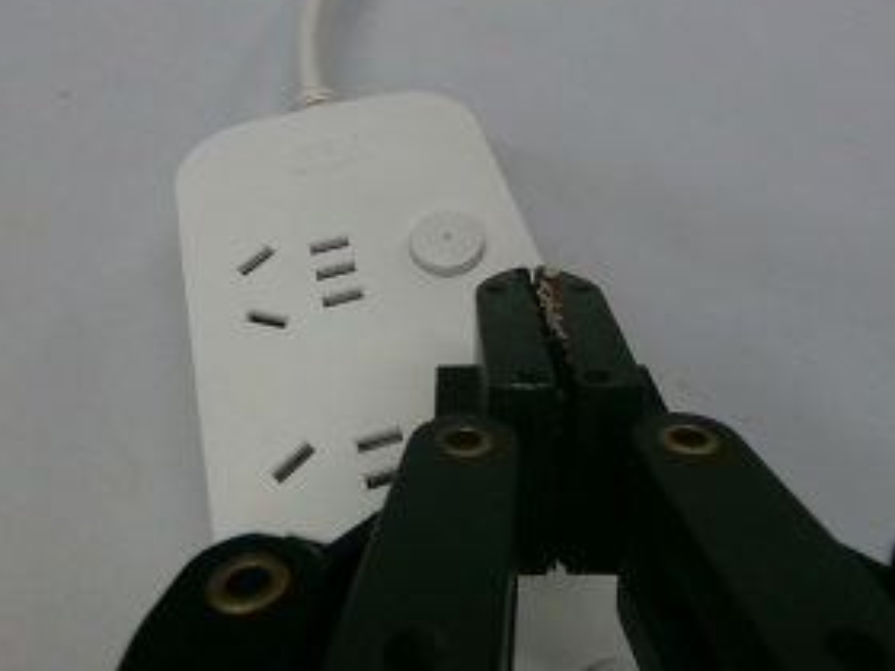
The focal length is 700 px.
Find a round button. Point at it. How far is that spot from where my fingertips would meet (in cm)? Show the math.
Where the fingertips would meet: at (526, 340), depth ≈ 11.2 cm
Round button: at (445, 241), depth ≈ 13.2 cm
Ahead = object depth - fingertip depth = 13.2 - 11.2 = 2.0 cm
Right of the fingertips ≈ -1.4 cm
Down from the fingertips ≈ -1.7 cm
Total distance = √(ahead² + right² + down²) = √(2.0² + (-1.4)² + (-1.7)²) = 3.0 cm
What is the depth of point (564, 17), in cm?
22.0
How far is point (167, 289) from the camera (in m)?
0.163
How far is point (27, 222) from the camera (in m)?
0.173
